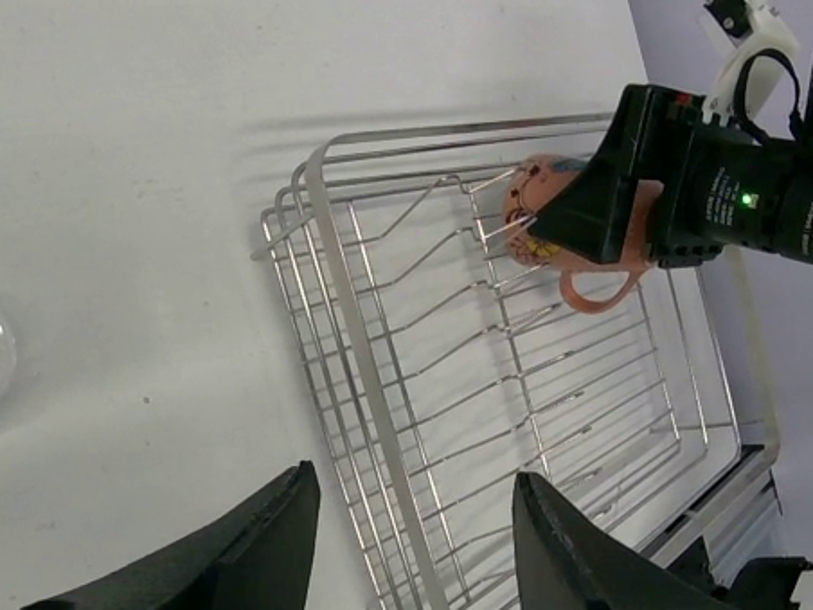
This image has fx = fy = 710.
**Question:** Which half of the picture (left or right) would you mask so that the terracotta mug at (x=542, y=175) stays visible?
**Answer:** Left

**Question:** Would a rule saying the gripper must be to the right of the terracotta mug at (x=542, y=175), in the camera's view, be satisfied?
**Answer:** No

